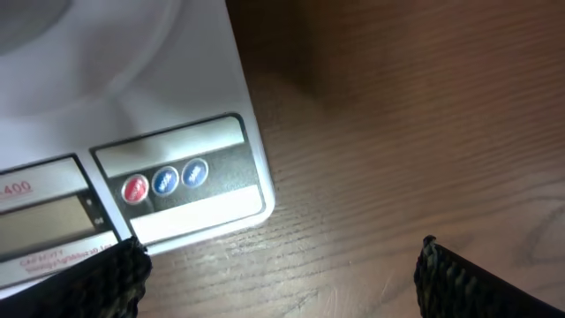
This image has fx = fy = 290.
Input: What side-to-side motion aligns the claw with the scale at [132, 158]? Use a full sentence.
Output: Compared with the fingertips, the scale sits off to the side by 0.068 m to the left.
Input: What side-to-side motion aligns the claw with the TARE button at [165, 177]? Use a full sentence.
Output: Compared with the fingertips, the TARE button at [165, 177] sits off to the side by 0.056 m to the left.
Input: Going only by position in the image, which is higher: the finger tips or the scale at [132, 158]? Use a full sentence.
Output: In the image, the scale at [132, 158] appears higher than the finger tips.
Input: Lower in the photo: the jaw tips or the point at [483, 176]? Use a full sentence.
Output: The jaw tips are lower in the photo.
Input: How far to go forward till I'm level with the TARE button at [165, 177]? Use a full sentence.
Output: For the fingertips to be even with the TARE button at [165, 177], the arm must advance 0.046 m.
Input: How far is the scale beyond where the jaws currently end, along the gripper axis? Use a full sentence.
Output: The fingertips would come level with the scale after a forward move of 0.045 m.
